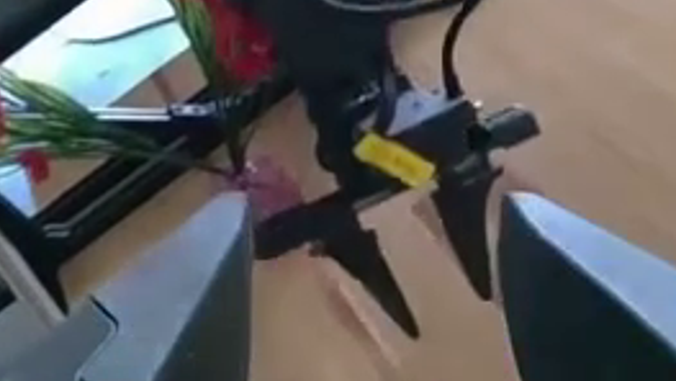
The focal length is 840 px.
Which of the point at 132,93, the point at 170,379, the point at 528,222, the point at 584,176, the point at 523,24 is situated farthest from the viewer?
the point at 132,93

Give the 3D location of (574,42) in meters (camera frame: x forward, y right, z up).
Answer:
(0.756, 0.215, 0.135)

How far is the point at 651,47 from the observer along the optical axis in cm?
71.5

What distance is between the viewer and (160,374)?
63 mm

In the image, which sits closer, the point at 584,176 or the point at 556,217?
the point at 556,217

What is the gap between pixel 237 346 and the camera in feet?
0.31

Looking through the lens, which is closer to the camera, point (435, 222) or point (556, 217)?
point (556, 217)

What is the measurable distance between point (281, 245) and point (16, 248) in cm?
44.8

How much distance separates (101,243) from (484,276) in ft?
1.57

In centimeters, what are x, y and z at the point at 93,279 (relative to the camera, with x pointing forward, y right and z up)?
(84.1, -24.3, -8.6)

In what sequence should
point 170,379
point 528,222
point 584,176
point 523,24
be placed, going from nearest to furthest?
1. point 170,379
2. point 528,222
3. point 584,176
4. point 523,24

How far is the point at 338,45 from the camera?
16.15 inches

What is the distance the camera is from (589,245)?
0.293 feet

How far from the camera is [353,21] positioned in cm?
40.4

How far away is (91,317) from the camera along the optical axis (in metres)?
0.07

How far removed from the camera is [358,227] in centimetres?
48.1

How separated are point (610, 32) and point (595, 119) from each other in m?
0.10

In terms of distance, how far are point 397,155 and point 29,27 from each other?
84.3 centimetres

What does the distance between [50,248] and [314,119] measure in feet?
1.56

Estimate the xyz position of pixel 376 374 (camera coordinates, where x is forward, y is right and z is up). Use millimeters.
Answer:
(650, 28, -135)

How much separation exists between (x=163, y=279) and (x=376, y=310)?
61.2 centimetres

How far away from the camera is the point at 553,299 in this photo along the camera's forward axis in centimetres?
9.0

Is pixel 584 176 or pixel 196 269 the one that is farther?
pixel 584 176
